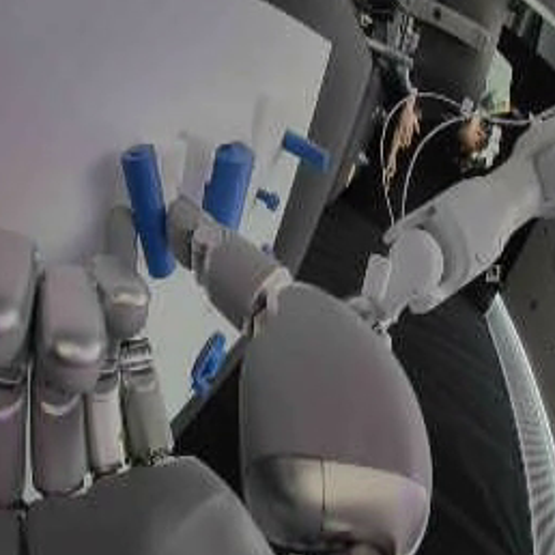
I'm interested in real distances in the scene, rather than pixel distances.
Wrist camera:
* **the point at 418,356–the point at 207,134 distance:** 74.6in.
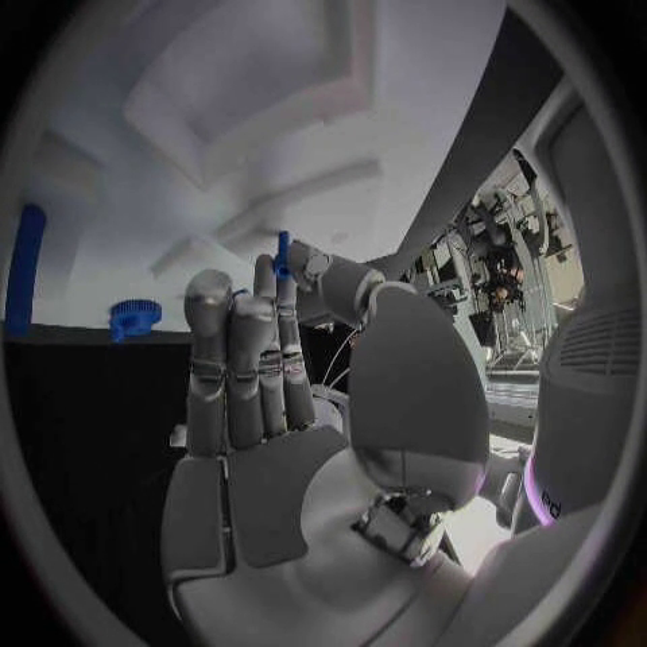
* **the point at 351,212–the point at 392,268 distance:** 9.5in.
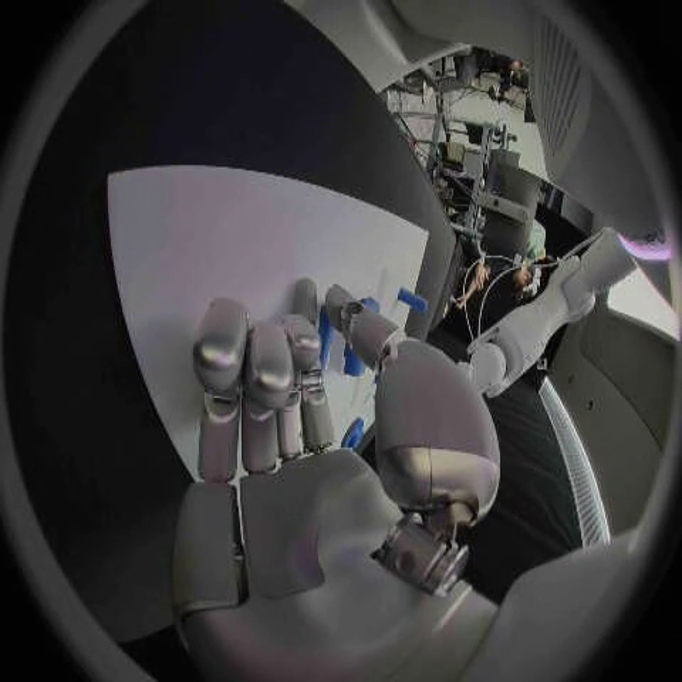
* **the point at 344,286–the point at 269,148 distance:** 4.4in.
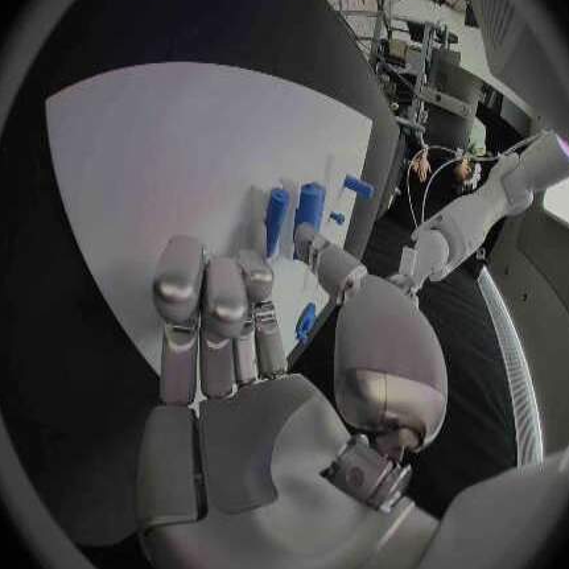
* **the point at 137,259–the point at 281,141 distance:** 5.0in.
